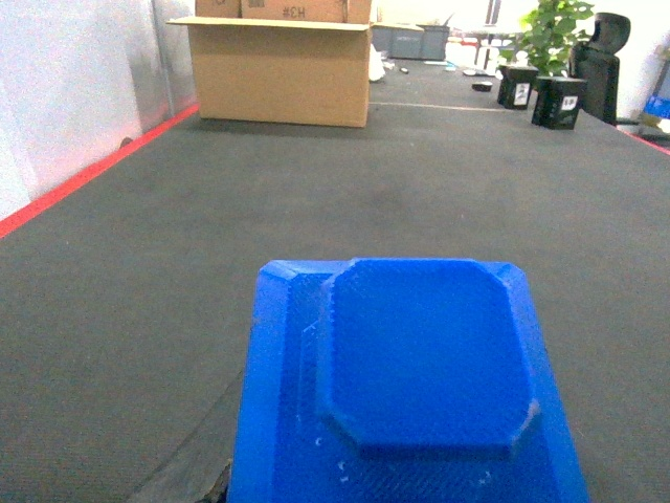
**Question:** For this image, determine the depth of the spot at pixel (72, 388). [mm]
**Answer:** 360 mm

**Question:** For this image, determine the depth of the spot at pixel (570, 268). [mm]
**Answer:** 555 mm

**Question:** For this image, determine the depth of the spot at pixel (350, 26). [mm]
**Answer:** 938 mm

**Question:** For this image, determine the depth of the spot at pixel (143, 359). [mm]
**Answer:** 390 mm

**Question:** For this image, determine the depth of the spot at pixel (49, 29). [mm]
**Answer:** 713 mm

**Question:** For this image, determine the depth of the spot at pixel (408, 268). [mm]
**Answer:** 70 mm

